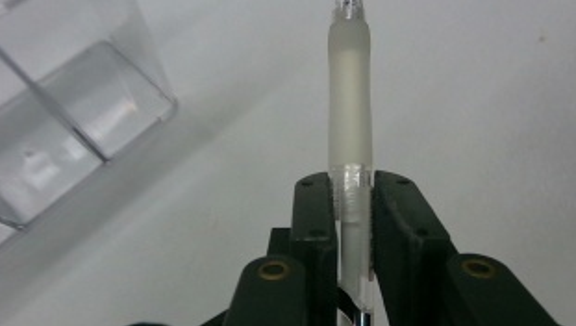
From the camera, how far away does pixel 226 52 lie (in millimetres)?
211

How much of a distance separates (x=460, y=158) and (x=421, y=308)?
0.443 feet

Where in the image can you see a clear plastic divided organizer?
(28, 113)

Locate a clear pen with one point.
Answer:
(349, 75)

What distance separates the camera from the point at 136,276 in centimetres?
16.4

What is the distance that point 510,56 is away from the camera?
0.215 m

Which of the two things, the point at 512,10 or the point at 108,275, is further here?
the point at 512,10

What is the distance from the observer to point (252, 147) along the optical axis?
7.44 inches

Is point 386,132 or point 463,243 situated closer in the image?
point 463,243

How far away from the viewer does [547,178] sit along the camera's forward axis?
185 millimetres

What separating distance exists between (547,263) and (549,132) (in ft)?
0.226

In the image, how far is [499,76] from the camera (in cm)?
20.9

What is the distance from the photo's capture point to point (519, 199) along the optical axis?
18.1 centimetres

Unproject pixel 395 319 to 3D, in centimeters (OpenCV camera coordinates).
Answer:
(2.1, 3.1, 7.6)

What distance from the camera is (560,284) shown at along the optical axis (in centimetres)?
16.5

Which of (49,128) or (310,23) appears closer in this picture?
(49,128)

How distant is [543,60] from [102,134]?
23.2 centimetres

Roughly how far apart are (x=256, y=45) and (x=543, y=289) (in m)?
0.179

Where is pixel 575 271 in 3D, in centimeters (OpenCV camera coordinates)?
(12.8, 4.8, 16.7)
